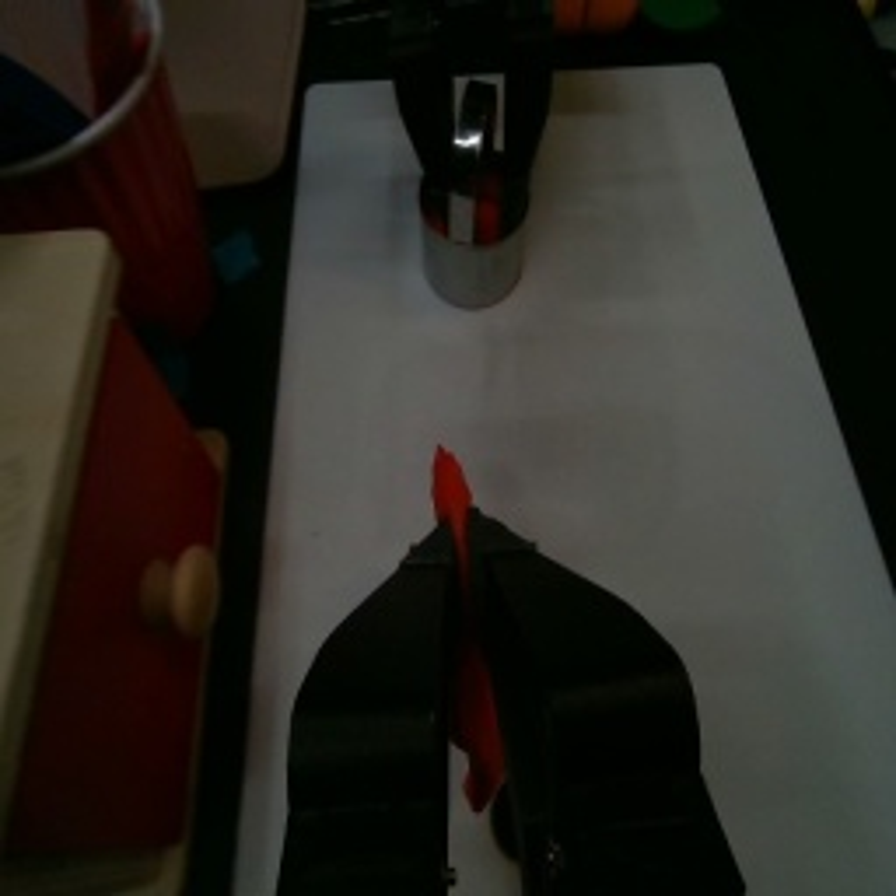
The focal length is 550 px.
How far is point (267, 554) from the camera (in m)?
0.25
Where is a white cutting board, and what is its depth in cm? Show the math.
Position in the image: (649, 407)
Edge pixels: (271, 481), (852, 481)
Span in the image = 852 − 271 = 581 px
Real span ≈ 27.9 cm
Depth = focal length × real span ÷ span in the image = 550 × 27.9 ÷ 581 = 26.4 cm
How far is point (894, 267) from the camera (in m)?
0.30
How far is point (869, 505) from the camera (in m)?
0.25
